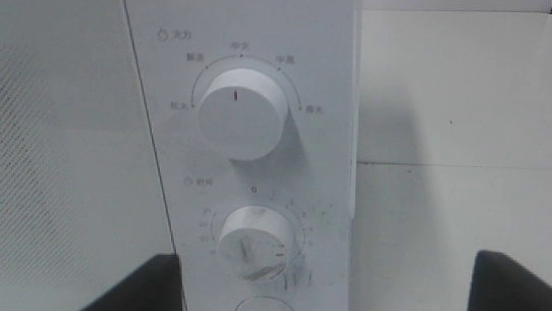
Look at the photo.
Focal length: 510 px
**Question:** Width of the large knob at x=242, y=105 please.
**Answer:** 3.5 cm

